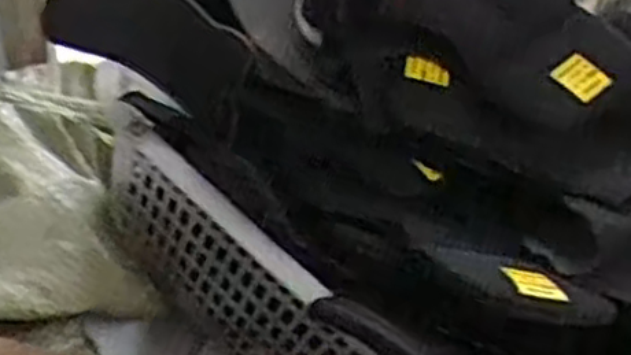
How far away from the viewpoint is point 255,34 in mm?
620

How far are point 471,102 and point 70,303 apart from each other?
31.9 cm

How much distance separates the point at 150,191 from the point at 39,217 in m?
0.088

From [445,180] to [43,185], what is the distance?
0.306m

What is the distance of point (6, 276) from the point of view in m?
0.651

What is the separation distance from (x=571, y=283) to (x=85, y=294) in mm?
338

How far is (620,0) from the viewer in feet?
6.875

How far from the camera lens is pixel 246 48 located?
23.68 inches

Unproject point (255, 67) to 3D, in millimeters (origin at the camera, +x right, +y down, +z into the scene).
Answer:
(-40, -74, 612)

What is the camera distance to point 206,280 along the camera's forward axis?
2.316ft

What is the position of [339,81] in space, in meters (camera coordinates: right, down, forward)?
(0.016, -0.066, 0.632)

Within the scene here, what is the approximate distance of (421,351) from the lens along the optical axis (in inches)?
22.80

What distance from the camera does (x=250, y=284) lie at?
2.171ft

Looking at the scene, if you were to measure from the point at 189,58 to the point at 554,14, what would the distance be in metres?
0.244

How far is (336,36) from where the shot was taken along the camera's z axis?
657mm

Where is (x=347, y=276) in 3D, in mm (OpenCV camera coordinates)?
(19, 62, 584)

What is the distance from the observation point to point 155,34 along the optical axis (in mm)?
608

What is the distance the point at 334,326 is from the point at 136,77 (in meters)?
0.224
